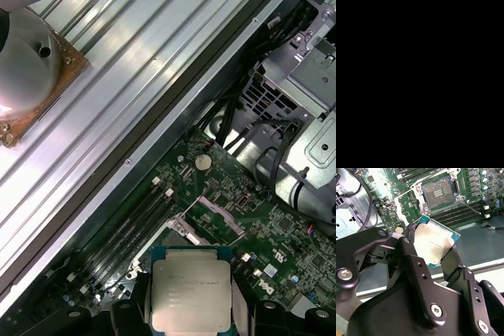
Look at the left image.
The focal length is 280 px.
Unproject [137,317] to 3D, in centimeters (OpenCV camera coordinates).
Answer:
(-1.1, 5.4, 9.9)

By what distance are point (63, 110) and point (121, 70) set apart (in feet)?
0.309

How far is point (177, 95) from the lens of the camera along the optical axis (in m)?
0.195

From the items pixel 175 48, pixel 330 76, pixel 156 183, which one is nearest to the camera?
pixel 330 76

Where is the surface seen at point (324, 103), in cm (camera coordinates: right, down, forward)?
(15.0, -6.2, 25.9)

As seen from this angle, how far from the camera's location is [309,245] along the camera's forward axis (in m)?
0.324

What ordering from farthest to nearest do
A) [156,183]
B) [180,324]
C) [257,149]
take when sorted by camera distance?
1. [257,149]
2. [156,183]
3. [180,324]

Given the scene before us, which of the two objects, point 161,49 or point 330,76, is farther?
point 161,49

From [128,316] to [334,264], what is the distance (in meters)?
0.313

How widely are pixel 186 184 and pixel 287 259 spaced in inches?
5.95

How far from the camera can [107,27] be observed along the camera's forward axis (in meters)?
0.386

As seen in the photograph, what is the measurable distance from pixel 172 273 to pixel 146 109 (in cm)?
26.2

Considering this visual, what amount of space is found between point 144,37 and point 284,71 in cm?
20.7

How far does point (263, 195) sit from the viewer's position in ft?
1.092

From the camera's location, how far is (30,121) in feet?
1.187

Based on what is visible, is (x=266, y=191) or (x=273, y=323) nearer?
(x=273, y=323)

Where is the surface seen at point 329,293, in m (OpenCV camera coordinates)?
(0.192, 0.149, 0.317)

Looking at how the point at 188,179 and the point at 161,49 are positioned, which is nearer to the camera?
the point at 188,179

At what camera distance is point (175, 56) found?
14.79 inches

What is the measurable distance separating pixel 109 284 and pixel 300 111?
0.286m

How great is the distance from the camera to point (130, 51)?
1.249ft

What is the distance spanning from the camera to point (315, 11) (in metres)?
0.227

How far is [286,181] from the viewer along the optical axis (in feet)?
1.138
